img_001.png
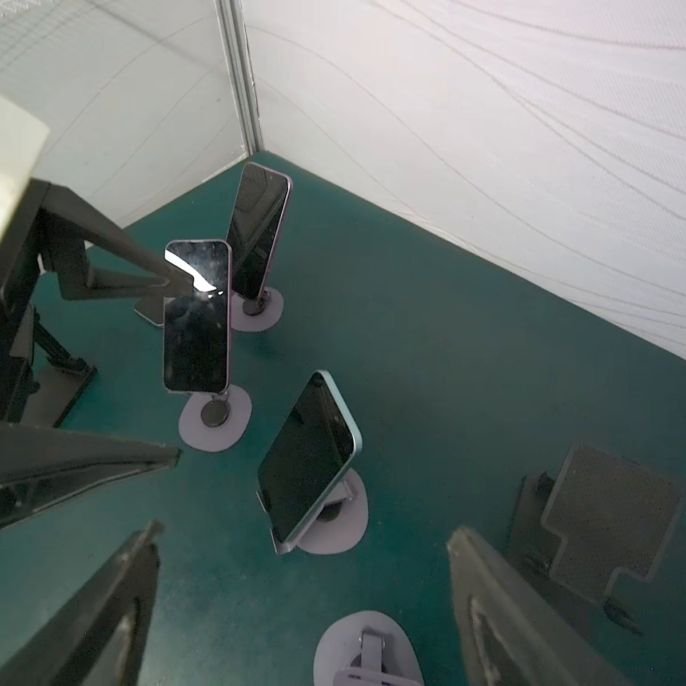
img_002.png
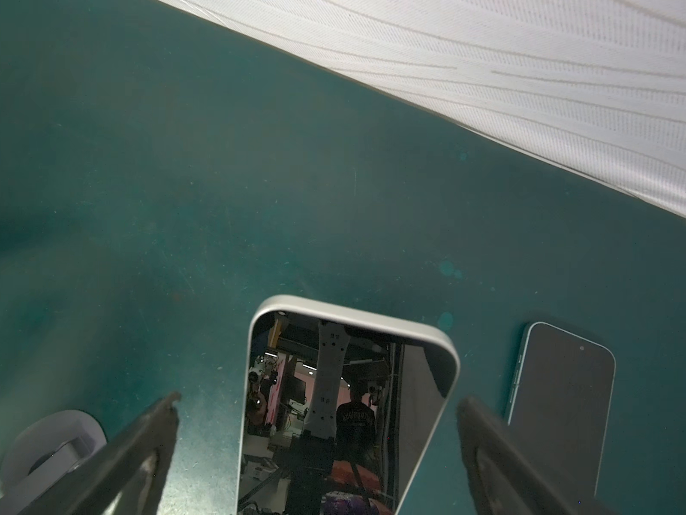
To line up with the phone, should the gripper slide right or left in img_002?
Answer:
right
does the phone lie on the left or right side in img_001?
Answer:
left
